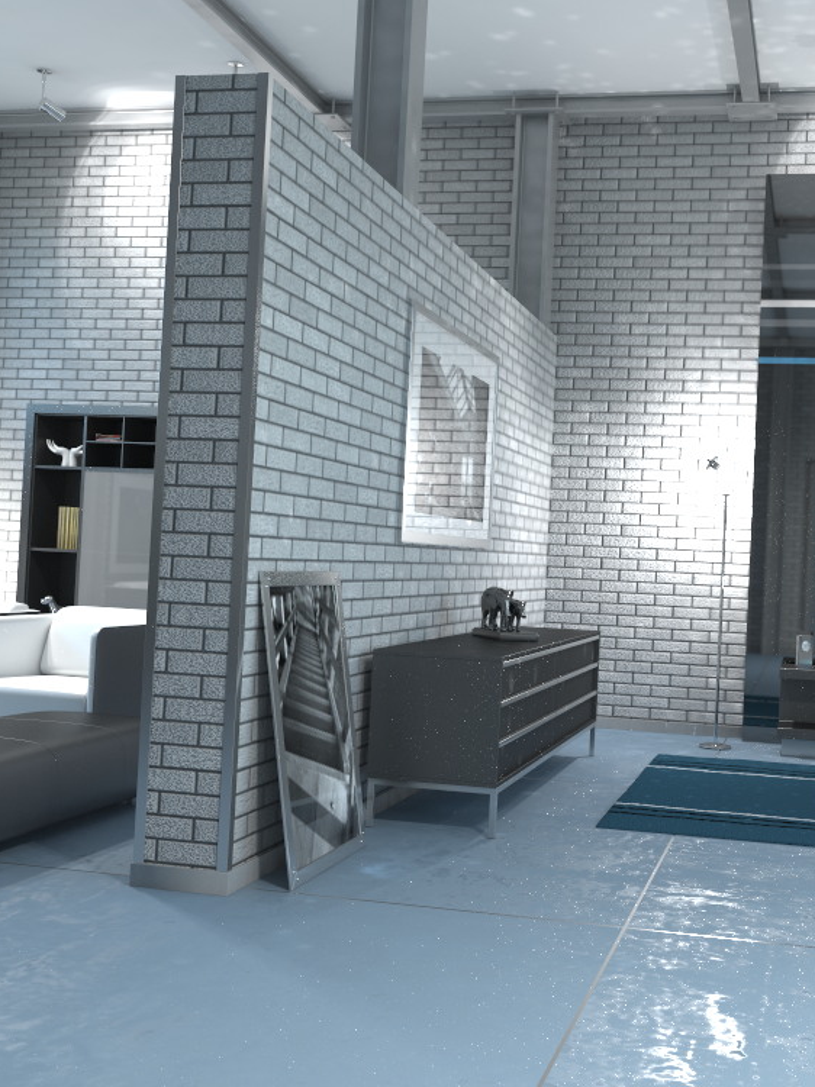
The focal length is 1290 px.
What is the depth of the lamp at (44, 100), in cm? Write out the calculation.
Opposite edges: (41, 67), (59, 122)
Real size ≈ 36.5 cm
Apparent size = sqrt((59 - 41)^2 + (122 - 67)^2) = 58 px
Depth = focal length * real size / apparent size = 1290 * 36.5 / 58 = 811.8 cm
